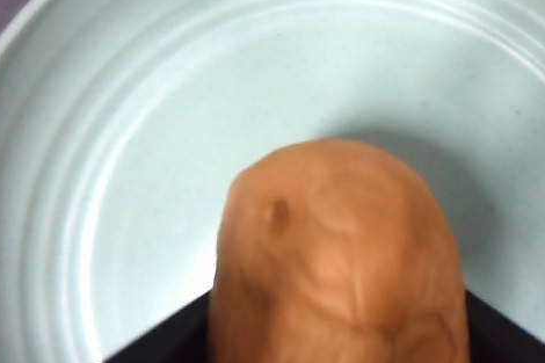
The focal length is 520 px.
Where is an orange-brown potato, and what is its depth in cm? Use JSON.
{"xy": [340, 327], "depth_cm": 7.9}
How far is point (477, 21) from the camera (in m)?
0.13
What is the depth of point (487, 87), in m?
0.13
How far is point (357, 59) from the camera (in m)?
0.13
